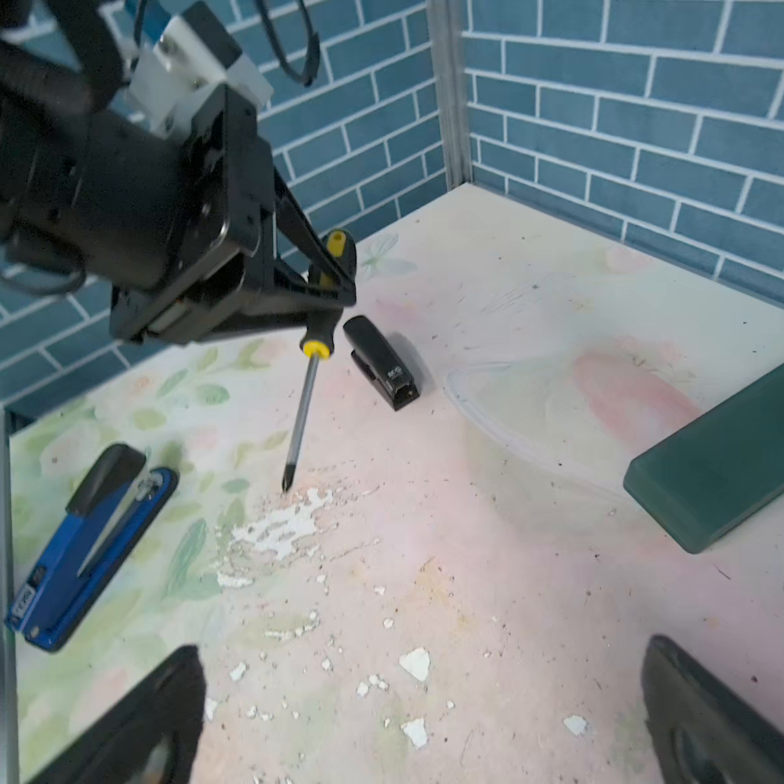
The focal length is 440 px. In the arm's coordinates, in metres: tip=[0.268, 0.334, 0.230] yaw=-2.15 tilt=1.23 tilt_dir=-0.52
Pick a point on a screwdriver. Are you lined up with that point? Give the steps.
Screwdriver: at (321, 322)
Spot straight below the gripper: (481, 781)
Gap right in the picture ≈ -0.051 m
Gap up in the picture ≈ 0.158 m
Picture right, in the arm's axes = (cos(yaw), sin(yaw)) = (cos(-2.15), sin(-2.15)) = (-0.547, -0.837)
Picture up, in the arm's axes = (-sin(yaw), cos(yaw)) = (0.837, -0.547)
Move = gap right × picture right + gap up × picture up = -0.051 × (-0.547, -0.837) + 0.158 × (0.837, -0.547) = (0.160, -0.044) m
New position = tip + move = (0.268, 0.334) + (0.160, -0.044) = (0.428, 0.290) m
Length of the move = √(0.160² + (-0.044)²) = 0.166 m
Lined up (within 0.02 m)? 0.166 ≥ 0.02, so no
